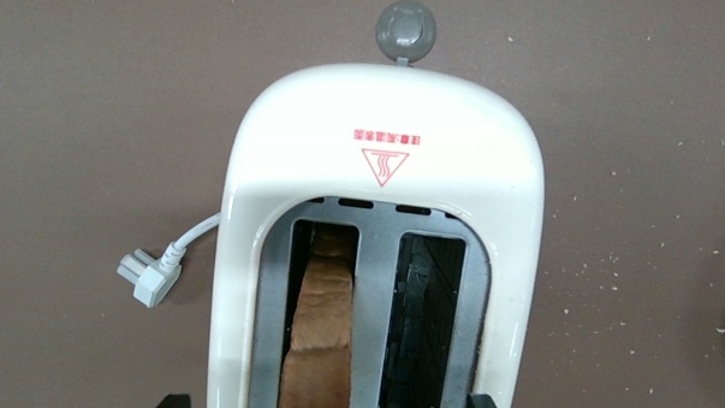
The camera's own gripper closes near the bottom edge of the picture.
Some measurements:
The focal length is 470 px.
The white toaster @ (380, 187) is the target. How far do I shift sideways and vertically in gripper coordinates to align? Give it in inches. Right 0.7 inches; up 3.0 inches.
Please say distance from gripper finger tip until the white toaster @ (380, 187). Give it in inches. Approximately 3.1 inches.
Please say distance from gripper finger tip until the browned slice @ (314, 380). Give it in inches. Approximately 1.6 inches.
